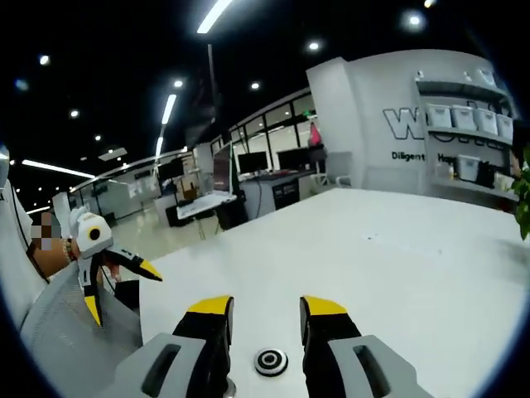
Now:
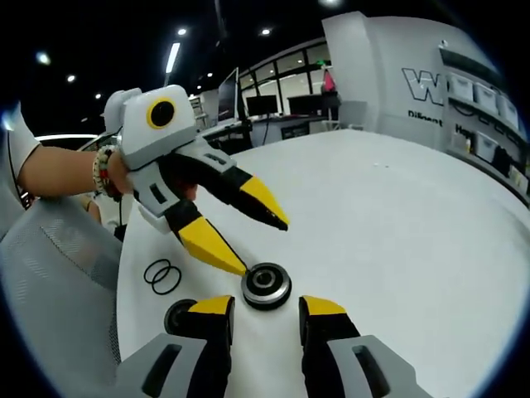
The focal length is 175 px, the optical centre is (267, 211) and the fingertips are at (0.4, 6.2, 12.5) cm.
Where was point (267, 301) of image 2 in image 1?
[272, 372]
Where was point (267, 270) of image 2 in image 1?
[271, 353]
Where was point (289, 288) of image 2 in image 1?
[286, 361]
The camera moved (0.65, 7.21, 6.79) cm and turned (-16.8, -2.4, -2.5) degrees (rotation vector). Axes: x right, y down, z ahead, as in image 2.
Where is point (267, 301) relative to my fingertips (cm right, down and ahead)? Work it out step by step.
Match in image 1: (272, 372)
Lens distortion: too large to triangulate
Estimated depth: about 12.4 cm
Right of the camera: about 0.1 cm
Down from the camera: about 7.0 cm
From the fingertips = (right, down, depth) - fingertips = (0.1, 7.0, 12.4) - (0.4, 6.2, 12.5) = (-0.3, 0.8, -0.1) cm
If I closed now, would that point be between the fingertips? yes
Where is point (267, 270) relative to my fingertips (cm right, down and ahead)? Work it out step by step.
Match in image 1: (271, 353)
Lens distortion: too large to triangulate
Estimated depth: about 14.5 cm
Right of the camera: about 0.1 cm
Down from the camera: about 5.1 cm
From the fingertips = (right, down, depth) - fingertips = (0.1, 5.1, 14.5) - (0.4, 6.2, 12.5) = (-0.3, -1.1, 2.0) cm
If I closed now, would that point be between the fingertips? no
